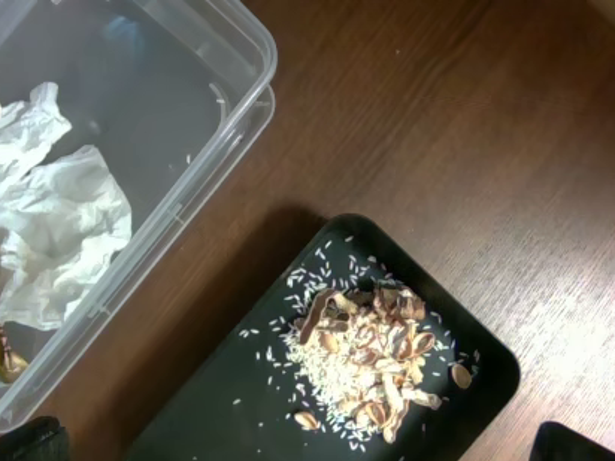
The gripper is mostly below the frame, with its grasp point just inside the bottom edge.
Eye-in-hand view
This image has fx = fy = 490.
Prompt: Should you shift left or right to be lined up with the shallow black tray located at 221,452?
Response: Left.

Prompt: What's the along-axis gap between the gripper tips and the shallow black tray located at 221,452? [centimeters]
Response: 20.5 cm more.

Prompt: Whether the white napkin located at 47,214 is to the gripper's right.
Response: No.

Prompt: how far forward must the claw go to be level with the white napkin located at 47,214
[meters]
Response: About 0.237 m along the axis.

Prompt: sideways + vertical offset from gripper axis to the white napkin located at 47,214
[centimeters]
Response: It's 16.9 cm to the left and 3.1 cm down.

